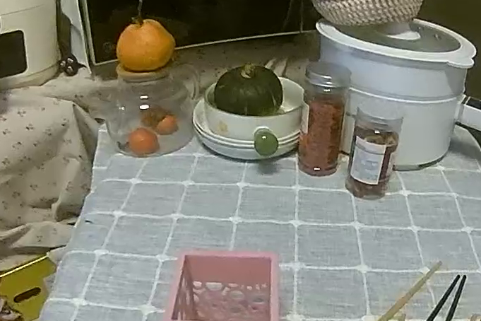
I need to know whether the green squash is too wide for fingers that open to 5.5 centimeters. Is it? (yes/no)
Answer: yes
Relative to where the green squash is, is the pink basket at pixel (223, 308) farther from the lens or closer to it?
Answer: closer
Taking the pink basket at pixel (223, 308) as the starting point, is the green squash up or down in the frame?
Answer: up
